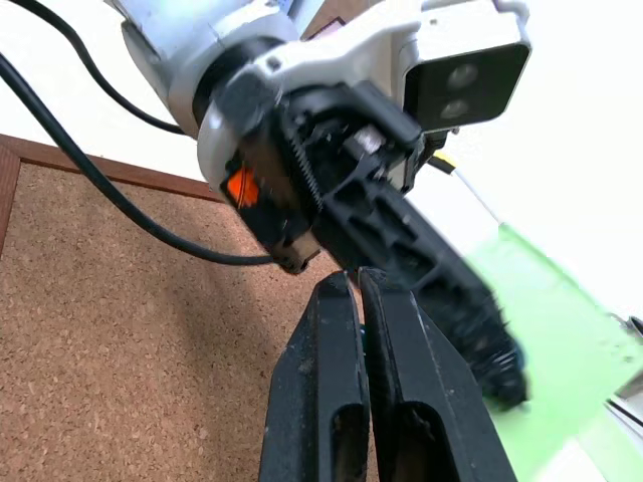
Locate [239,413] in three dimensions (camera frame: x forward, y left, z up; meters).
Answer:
(0.176, 0.035, -0.077)

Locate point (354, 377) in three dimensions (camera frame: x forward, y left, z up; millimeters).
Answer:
(62, -6, -21)

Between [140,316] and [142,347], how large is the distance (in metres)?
0.016

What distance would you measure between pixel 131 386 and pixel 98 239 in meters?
0.081

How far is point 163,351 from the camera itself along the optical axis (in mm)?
176

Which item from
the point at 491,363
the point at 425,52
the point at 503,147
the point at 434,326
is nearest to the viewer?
the point at 434,326

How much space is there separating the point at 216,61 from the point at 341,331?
0.338 feet

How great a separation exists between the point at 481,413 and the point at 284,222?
0.080 m

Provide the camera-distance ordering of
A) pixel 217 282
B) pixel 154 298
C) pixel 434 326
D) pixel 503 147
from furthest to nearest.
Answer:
pixel 503 147 → pixel 217 282 → pixel 154 298 → pixel 434 326

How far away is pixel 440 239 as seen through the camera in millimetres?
108

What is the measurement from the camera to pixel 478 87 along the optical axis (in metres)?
0.134

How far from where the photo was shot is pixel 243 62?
0.424ft

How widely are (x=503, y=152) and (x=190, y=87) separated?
0.735 meters

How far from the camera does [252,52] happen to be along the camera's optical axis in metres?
0.131

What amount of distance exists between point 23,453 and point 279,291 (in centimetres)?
14.4

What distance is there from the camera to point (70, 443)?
0.135m

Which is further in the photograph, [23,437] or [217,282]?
[217,282]

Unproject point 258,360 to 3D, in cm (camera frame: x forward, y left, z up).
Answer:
(20.1, 3.0, -6.0)

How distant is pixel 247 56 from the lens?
130 mm

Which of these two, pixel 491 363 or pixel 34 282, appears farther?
pixel 34 282

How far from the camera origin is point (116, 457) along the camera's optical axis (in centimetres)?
13.9

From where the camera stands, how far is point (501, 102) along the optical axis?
14.0 centimetres

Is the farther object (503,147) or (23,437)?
(503,147)
